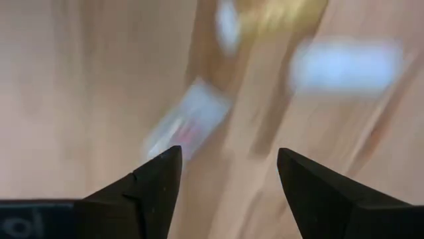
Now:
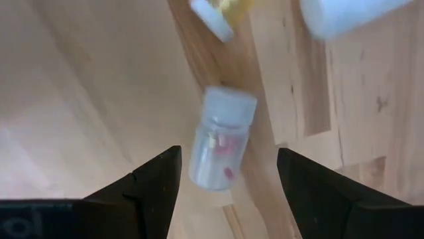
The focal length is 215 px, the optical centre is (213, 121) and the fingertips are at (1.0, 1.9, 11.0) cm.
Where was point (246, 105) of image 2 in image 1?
[220, 108]
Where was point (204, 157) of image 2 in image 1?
[164, 135]
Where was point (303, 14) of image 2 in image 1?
[291, 64]
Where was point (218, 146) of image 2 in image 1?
[181, 131]
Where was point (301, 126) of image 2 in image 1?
[249, 144]
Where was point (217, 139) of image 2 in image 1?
[183, 125]
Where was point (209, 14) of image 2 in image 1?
[228, 32]
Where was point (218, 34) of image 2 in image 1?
[225, 50]
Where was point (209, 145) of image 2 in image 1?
[172, 128]
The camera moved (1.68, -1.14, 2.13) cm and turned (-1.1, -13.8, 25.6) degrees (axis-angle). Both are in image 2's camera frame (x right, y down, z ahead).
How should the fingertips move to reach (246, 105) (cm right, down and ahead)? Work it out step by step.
Match in image 1: (220, 108)
Lens distortion: small
Without the rotation = (220, 108) rotated by (1.1, 13.8, -25.6) degrees = (264, 90)
Disparity in x = 264 − 246 = 18 px
Pixels from centre = 264 − 213 = 51 px
Depth = (focal length × move right − pixels from centre × move ahead) / disparity = (215 × 1.68 − 51 × 2.13) / 18 = (361.2 − 108.63) / 18 = 252.57 / 18 = 14.0 cm
Right of the camera = (x − centre x) × depth / focal length = (246 − 213) × 14.0 / 215 = 2.1 cm
Down from the camera = (y − centre y) × depth / focal length = (105 − 121) × 14.0 / 215 = -1.0 cm
Offset = (right, down, depth) − fingertips = (2.1, -1.0, 14.0) − (1.0, 1.9, 11.0) = (1.1, -2.9, 3.0) cm
Is that point where the fingertips would close? no
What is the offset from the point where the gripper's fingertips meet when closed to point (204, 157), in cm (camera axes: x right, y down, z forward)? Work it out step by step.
Match in image 1: (164, 135)
Lens distortion: small
Without the rotation = (164, 135) rotated by (1.1, 13.8, -25.6) degrees = (225, 139)
Disparity in x = 225 − 204 = 21 px
Pixels from centre = 225 − 213 = 12 px
Depth = (focal length × move right − pixels from centre × move ahead) / disparity = (215 × 1.68 − 12 × 2.13) / 21 = (361.2 − 25.56) / 21 = 335.64 / 21 = 16.0 cm
Right of the camera = (x − centre x) × depth / focal length = (204 − 213) × 16.0 / 215 = -0.7 cm
Down from the camera = (y − centre y) × depth / focal length = (157 − 121) × 16.0 / 215 = 2.7 cm
Offset = (right, down, depth) − fingertips = (-0.7, 2.7, 16.0) − (1.0, 1.9, 11.0) = (-1.7, 0.8, 5.0) cm
Is that point where the fingertips would close? no
